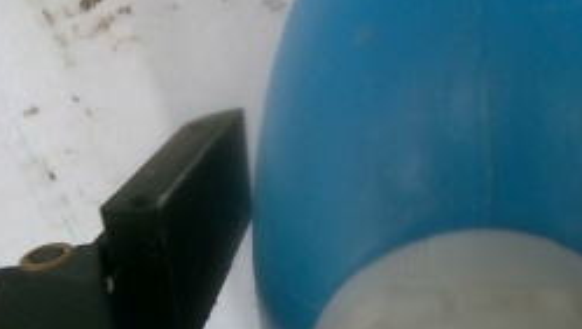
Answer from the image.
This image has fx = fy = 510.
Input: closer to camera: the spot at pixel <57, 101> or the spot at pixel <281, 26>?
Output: the spot at pixel <281, 26>
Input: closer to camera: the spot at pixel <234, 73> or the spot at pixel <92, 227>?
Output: the spot at pixel <234, 73>
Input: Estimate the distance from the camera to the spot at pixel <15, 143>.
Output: about 26.1 centimeters
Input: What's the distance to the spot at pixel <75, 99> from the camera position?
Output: about 24.6 centimeters
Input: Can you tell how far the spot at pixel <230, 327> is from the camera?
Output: about 26.9 centimeters
